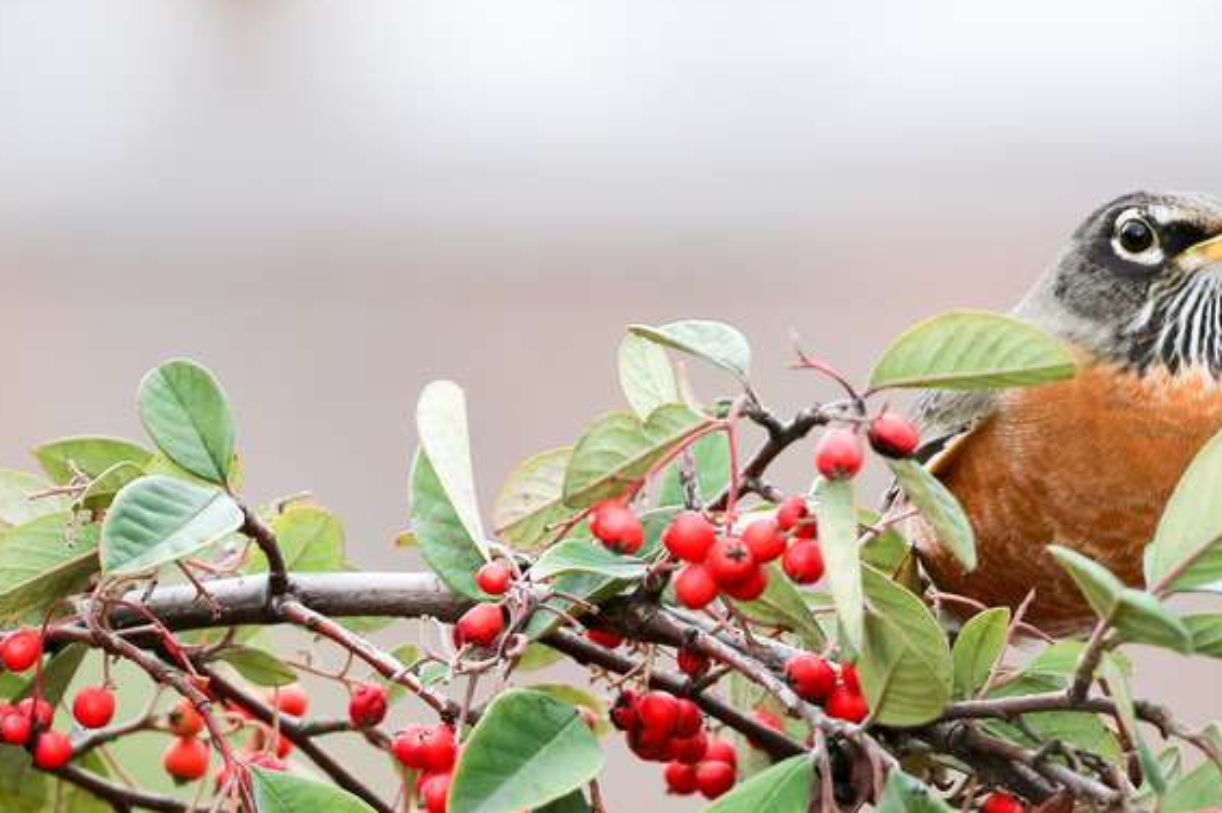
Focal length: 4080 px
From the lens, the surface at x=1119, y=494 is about 96.2 cm away.
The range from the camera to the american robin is 98.4 cm.
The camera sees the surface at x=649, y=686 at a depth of 74.7 cm.
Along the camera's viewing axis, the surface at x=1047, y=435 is 96.1 cm out.
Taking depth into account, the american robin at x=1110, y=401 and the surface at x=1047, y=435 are 3.1 cm apart.
